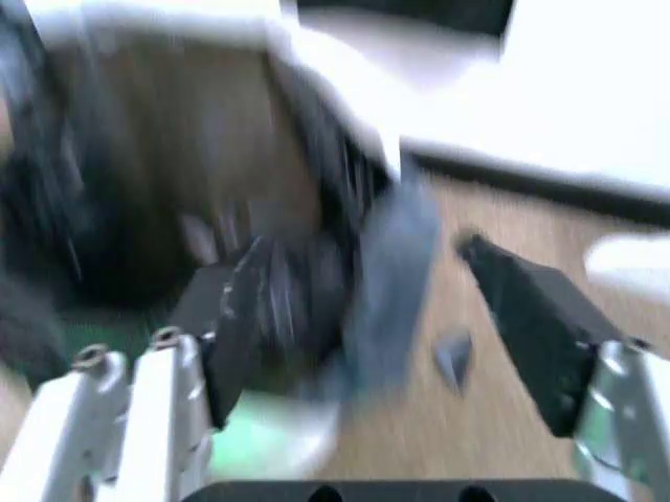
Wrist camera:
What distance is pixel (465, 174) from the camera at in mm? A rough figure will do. About 604 mm
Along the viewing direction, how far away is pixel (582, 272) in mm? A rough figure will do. About 487 mm
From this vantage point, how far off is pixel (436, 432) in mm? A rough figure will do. About 372 mm
